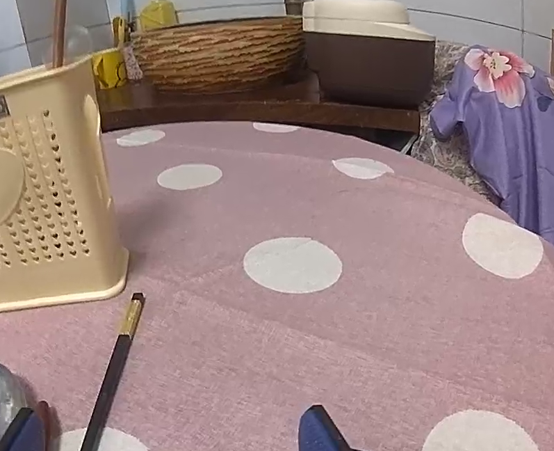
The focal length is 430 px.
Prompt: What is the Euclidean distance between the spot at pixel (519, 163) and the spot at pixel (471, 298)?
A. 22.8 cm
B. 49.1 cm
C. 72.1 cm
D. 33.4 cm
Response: B. 49.1 cm

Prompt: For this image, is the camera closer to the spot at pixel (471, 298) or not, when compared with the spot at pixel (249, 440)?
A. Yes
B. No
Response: B. No

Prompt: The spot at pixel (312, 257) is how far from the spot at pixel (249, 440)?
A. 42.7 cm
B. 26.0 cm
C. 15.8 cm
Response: C. 15.8 cm

